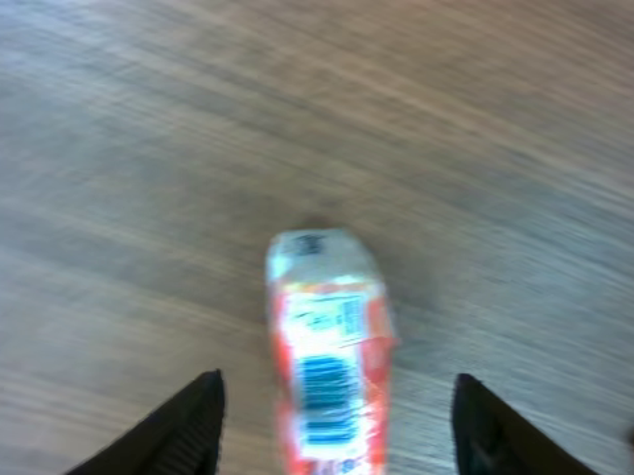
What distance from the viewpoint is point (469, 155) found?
0.14 m

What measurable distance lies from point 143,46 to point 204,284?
7.8 cm

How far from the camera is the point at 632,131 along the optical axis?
14.2 cm

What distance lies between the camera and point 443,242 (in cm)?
15.0

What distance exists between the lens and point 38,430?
0.17 m

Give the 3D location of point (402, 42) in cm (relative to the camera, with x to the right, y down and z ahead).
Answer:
(2.7, -6.1, 13.3)

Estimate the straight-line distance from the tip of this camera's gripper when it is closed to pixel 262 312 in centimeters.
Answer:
6.5

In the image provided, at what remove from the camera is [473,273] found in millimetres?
154

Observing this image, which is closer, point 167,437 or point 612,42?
point 167,437

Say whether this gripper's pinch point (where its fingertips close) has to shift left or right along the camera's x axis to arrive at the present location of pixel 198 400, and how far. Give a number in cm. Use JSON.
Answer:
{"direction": "left", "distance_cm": 2.6}

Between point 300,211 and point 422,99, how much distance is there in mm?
54

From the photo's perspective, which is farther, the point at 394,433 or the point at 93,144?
the point at 394,433

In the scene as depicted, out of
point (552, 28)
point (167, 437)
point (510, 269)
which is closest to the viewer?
point (167, 437)

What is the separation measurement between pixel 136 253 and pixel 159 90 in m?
0.05

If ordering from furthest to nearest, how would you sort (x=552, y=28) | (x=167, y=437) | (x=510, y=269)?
(x=510, y=269), (x=552, y=28), (x=167, y=437)

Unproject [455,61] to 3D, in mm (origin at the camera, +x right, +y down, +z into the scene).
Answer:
(44, -57, 135)

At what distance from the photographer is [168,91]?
0.14 m

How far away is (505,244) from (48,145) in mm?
156

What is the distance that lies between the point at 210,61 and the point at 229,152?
0.092ft

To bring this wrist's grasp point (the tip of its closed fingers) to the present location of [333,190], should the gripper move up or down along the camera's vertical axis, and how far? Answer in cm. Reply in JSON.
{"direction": "up", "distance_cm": 5.0}

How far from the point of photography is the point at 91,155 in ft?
0.46

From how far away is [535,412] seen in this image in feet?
0.56

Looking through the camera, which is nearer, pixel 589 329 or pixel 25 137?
pixel 25 137

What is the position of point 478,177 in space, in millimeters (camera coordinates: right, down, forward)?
(56, -21, 145)

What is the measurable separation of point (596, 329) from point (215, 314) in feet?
0.48

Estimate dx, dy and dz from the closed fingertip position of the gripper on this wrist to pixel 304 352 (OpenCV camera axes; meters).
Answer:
(-0.007, -0.007, 0.007)

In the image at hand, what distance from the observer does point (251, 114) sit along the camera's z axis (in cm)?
13.7
